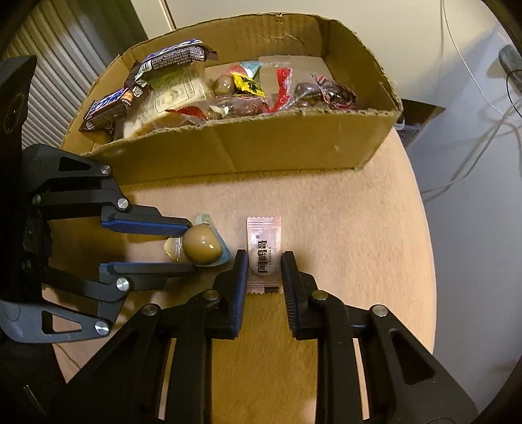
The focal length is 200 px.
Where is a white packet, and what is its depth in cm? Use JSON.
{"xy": [263, 231], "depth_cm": 12.5}
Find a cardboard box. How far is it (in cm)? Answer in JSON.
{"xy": [305, 139], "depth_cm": 10.1}
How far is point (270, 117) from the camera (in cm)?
8.3
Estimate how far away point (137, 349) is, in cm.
4.4
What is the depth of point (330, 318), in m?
0.06
